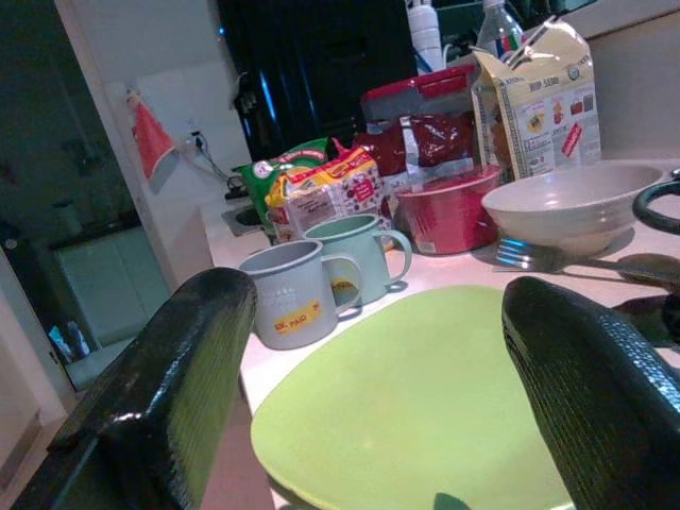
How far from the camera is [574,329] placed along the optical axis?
0.072 meters

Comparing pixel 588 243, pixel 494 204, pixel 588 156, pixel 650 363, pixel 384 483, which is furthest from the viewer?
pixel 588 156

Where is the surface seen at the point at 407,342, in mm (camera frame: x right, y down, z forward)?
(49, 71, 339)

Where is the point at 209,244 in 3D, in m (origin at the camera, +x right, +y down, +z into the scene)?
(-0.290, -0.017, 0.925)

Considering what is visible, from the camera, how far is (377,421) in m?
0.264

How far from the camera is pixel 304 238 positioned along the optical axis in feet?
1.442

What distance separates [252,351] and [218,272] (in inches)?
12.60

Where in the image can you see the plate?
[426,414]

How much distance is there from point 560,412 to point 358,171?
19.46 inches

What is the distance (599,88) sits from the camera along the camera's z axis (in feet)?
1.890

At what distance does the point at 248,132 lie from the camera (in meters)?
0.802

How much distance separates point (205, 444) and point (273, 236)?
1.856 feet

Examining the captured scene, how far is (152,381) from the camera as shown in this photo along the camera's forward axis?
0.060 metres

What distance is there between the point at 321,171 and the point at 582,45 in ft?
1.200

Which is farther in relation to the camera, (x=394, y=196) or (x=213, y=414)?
(x=394, y=196)

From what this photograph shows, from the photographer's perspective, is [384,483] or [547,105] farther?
[547,105]

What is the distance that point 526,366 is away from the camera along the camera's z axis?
8.7 centimetres

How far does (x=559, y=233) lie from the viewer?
392 millimetres
